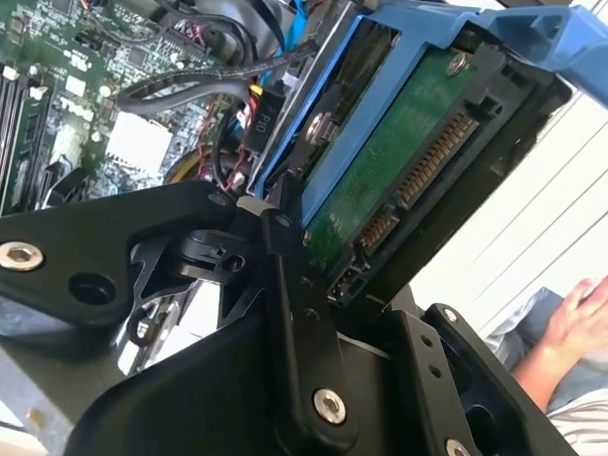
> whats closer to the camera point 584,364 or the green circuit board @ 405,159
green circuit board @ 405,159
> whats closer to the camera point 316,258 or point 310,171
point 316,258
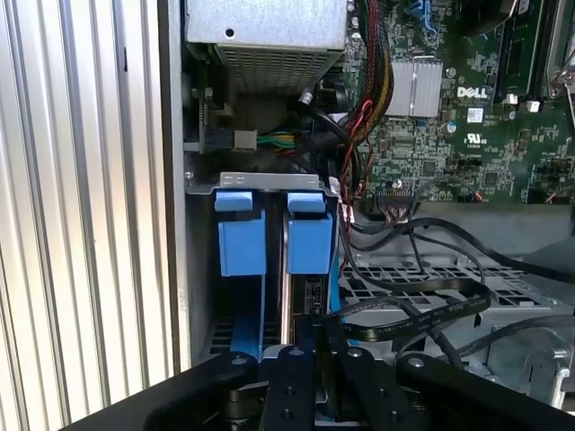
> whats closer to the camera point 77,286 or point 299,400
point 299,400
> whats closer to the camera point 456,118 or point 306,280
point 306,280
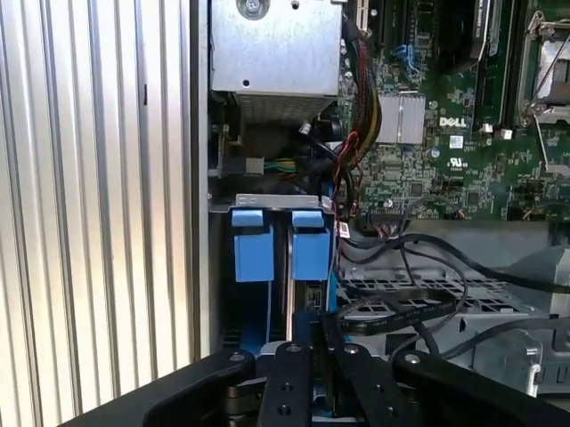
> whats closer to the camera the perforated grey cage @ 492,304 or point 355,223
perforated grey cage @ 492,304
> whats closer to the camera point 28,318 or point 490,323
point 490,323
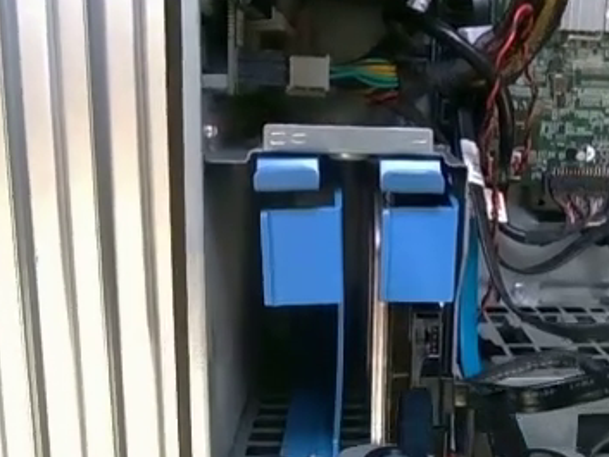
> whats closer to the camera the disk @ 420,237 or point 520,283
disk @ 420,237
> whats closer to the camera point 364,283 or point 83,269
point 364,283
